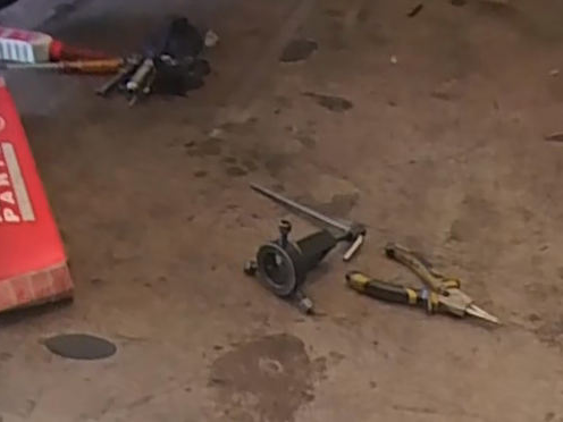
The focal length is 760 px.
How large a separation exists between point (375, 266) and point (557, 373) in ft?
0.70

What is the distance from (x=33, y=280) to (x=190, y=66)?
66.6 cm

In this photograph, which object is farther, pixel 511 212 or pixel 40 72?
pixel 40 72

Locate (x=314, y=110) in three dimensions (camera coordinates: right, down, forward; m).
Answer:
(0.053, -0.159, 1.213)

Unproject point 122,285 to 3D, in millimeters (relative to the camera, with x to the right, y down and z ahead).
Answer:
(-169, 79, 807)

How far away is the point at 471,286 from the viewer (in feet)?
2.64

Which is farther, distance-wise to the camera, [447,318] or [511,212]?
[511,212]

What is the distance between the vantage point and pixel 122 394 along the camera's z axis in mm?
674

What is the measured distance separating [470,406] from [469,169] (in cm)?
45.0

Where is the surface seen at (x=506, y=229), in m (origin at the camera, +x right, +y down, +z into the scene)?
(0.269, 0.022, 0.914)

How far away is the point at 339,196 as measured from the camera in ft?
3.20

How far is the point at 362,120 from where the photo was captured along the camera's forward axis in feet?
3.89

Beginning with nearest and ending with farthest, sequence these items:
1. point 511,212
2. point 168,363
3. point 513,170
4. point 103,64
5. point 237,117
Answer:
point 168,363
point 511,212
point 513,170
point 237,117
point 103,64

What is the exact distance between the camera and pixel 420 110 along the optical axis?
1.22 metres

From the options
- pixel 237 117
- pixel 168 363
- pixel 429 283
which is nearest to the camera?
pixel 168 363

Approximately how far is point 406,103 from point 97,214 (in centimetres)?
57.0

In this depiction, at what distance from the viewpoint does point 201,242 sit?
35.04 inches

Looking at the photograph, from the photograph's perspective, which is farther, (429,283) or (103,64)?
(103,64)

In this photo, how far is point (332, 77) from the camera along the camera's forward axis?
1341 mm

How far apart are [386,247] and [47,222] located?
373 millimetres

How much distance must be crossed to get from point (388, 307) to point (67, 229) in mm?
389

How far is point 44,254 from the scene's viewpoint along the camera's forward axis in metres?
0.77

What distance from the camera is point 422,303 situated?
0.78 metres
